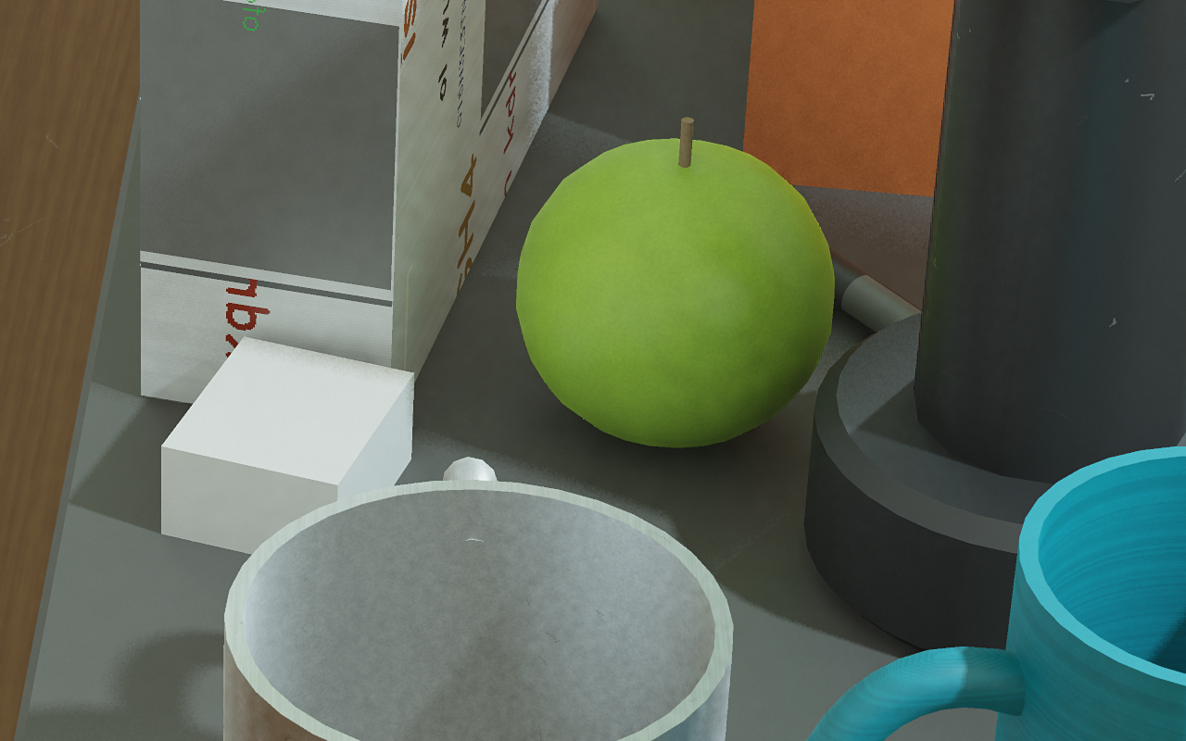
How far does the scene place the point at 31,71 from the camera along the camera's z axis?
2437mm

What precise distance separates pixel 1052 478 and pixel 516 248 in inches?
6.96

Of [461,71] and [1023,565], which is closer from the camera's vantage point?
[1023,565]

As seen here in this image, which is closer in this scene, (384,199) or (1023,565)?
(1023,565)

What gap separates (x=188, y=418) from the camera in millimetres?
890

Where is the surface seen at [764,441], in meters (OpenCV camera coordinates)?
(0.036, 0.015, 0.932)

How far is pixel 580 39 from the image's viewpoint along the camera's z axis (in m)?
1.07

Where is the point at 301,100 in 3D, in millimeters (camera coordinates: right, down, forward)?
(-57, -53, 888)

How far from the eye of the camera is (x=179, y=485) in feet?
2.90

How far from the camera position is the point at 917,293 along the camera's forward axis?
98.6 cm

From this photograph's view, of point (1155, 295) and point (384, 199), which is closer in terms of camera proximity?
point (1155, 295)

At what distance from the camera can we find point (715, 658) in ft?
2.41

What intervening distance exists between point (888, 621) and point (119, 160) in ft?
5.02

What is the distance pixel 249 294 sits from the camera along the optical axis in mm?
914

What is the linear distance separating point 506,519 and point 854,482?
108 mm

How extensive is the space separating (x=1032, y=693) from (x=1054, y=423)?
0.15m

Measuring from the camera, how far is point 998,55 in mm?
820

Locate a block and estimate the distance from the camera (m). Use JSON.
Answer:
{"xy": [282, 443], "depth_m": 0.884}
